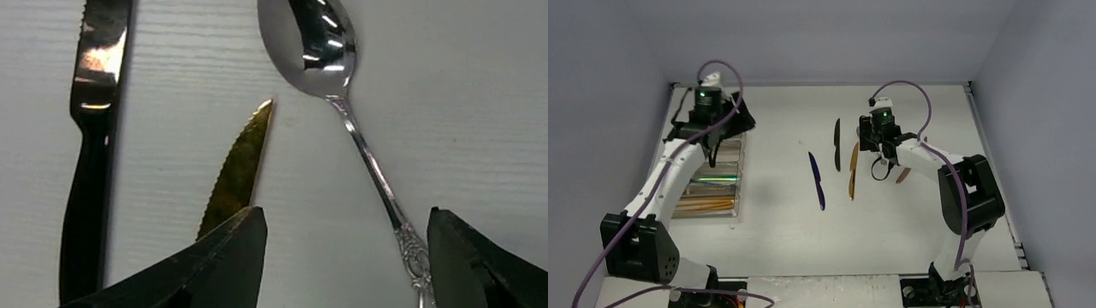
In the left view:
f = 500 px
How far should I advance the hand so its fingertips are level with the silver spoon at (336, 90)?

6.6 centimetres

Would you say the gold knife at (237, 164) is less than 3 centimetres from the gripper's fingertips? True or false?

false

Hey, is the black serrated knife at (97, 90) within 30 centimetres of your fingertips right now? True or false?

true

Left/right offset of the silver spoon at (336, 90) with respect to the end effector?

0.4 centimetres left

